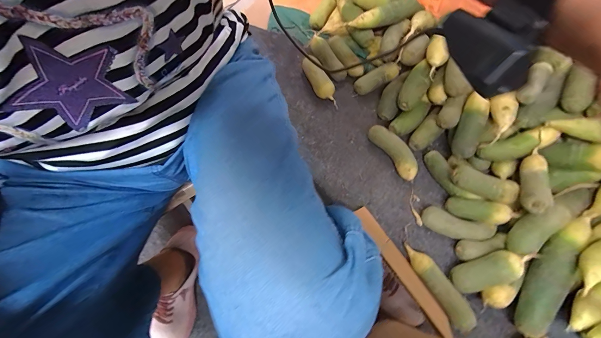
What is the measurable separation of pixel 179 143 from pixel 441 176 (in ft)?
1.889

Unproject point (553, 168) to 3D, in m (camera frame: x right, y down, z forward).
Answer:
(0.550, 0.000, 0.612)

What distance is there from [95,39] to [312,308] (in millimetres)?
234

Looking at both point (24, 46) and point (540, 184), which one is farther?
point (540, 184)

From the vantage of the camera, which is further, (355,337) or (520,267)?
(520,267)

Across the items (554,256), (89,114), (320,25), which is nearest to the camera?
(89,114)

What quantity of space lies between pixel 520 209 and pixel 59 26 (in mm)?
745

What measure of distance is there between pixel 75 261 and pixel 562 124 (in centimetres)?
84.2

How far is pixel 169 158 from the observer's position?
332mm

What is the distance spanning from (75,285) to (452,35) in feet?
1.298

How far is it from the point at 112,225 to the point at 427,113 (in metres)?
0.704

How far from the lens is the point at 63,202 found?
31.2cm

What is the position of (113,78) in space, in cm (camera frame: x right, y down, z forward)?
(-15.0, -7.3, 22.6)

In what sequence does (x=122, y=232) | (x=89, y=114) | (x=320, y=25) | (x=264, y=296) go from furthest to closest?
1. (x=320, y=25)
2. (x=122, y=232)
3. (x=89, y=114)
4. (x=264, y=296)

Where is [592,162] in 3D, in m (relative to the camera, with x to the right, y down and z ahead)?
(0.568, -0.013, 0.548)

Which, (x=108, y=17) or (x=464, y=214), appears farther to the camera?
(x=464, y=214)

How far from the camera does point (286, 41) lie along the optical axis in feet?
2.739

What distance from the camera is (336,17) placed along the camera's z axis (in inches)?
33.00

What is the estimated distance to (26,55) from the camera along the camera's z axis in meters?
0.182

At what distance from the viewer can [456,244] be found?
0.597 metres

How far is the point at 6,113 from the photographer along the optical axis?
0.193 metres

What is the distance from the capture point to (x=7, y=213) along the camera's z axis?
10.94 inches

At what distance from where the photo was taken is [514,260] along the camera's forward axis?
0.529 metres
